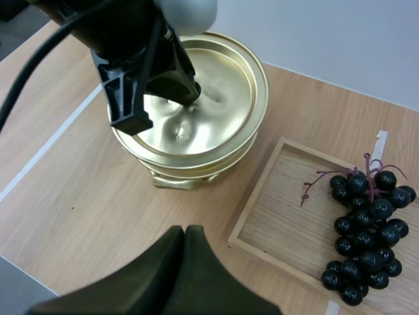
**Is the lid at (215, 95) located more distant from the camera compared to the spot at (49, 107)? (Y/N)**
N

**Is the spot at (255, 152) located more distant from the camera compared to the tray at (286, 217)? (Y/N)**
Y

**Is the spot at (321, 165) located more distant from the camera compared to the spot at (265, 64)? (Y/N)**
N

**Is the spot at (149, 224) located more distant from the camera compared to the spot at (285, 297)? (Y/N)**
Y

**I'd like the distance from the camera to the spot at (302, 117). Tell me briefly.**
Roughly 42 cm from the viewpoint.

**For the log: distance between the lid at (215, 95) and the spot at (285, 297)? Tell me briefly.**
Around 23 cm.

